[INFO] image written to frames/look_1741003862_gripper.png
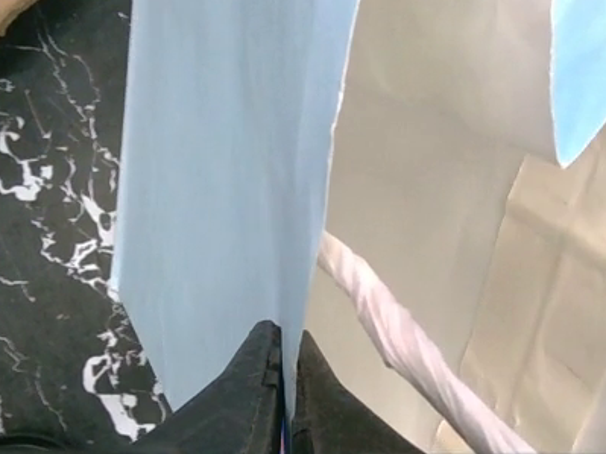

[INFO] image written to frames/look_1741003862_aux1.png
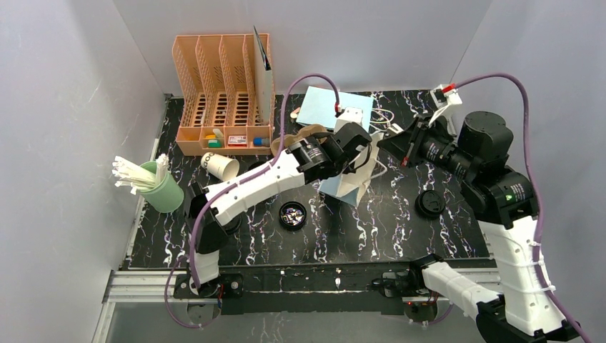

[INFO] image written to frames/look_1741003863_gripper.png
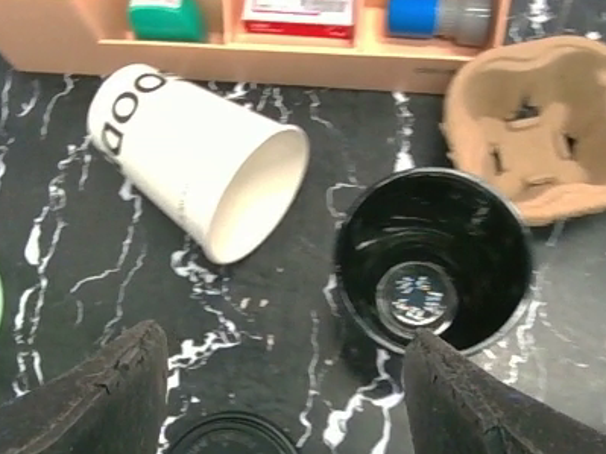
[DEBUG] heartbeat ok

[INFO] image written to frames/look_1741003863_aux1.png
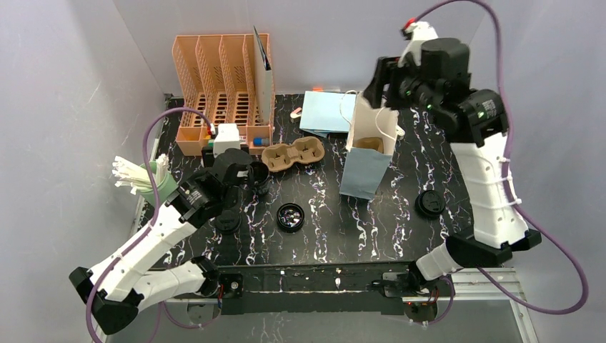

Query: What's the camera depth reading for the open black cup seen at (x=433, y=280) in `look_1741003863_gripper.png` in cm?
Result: around 38.6 cm
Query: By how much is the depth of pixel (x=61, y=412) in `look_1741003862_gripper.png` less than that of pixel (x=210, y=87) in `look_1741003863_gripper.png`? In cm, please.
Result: 9.7 cm
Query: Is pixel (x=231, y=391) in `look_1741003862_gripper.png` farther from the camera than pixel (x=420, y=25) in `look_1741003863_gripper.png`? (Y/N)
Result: N
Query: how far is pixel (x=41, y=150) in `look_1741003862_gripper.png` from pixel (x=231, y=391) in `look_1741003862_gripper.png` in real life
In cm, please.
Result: around 29.8 cm
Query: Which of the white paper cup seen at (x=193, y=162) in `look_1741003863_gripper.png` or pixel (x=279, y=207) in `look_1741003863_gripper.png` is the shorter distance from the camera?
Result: the white paper cup seen at (x=193, y=162) in `look_1741003863_gripper.png`
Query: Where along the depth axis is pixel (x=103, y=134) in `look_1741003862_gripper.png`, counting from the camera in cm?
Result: around 36.4 cm
